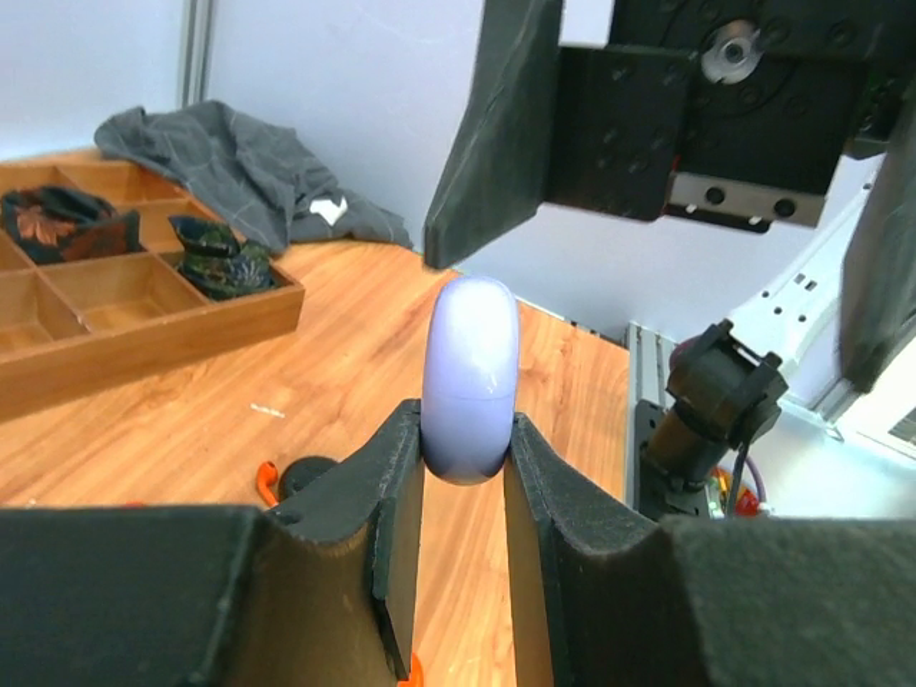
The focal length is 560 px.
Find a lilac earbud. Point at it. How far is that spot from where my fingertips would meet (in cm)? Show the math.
Where the fingertips would meet: at (464, 418), depth ≈ 14.9 cm
Lilac earbud: at (473, 344), depth ≈ 11.5 cm
Forward = object depth - fingertip depth = 11.5 - 14.9 = -3.4 cm
Right of the fingertips ≈ 0.2 cm
Down from the fingertips ≈ -1.9 cm
Total distance = √(forward² + right² + down²) = √((-3.4)² + 0.2² + (-1.9)²) = 3.9 cm
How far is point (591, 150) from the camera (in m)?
0.179
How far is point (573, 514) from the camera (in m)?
0.079
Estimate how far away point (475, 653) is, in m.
0.329
